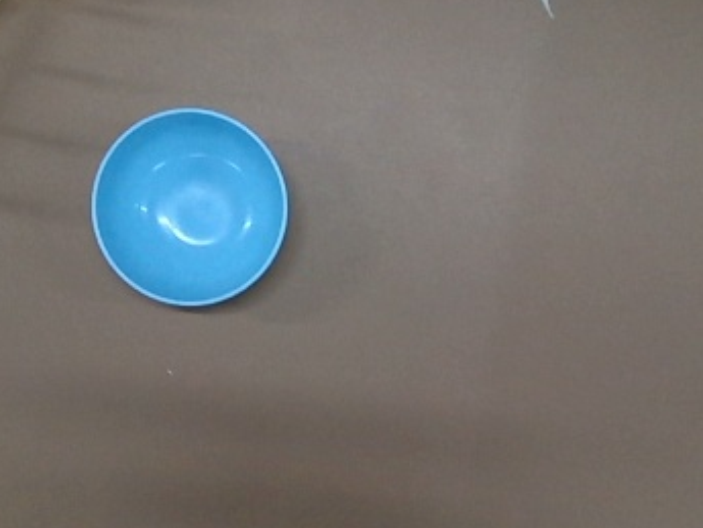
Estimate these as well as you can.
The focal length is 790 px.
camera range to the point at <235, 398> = 59.0 cm
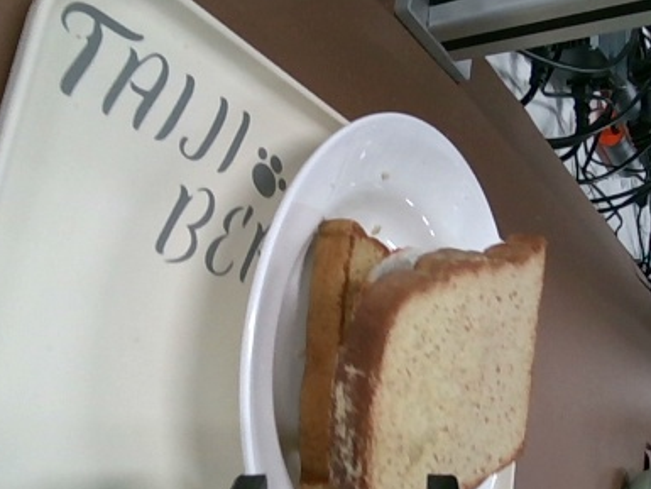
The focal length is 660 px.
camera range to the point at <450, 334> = 24.3 cm
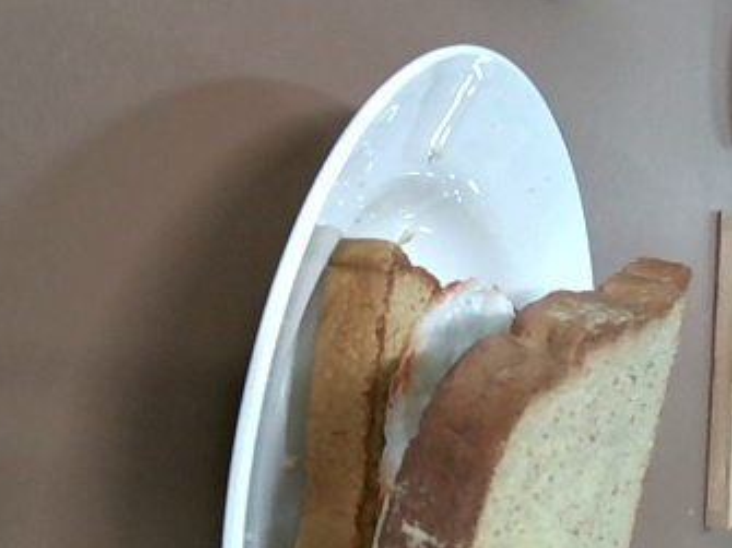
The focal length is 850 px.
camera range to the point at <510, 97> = 22.4 cm
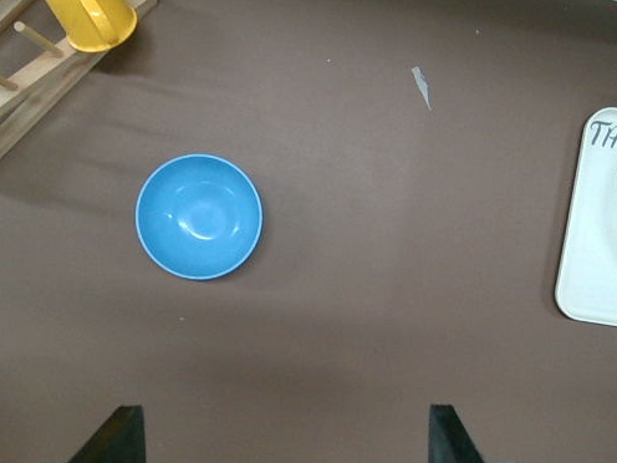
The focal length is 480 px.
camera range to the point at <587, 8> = 57.8 cm
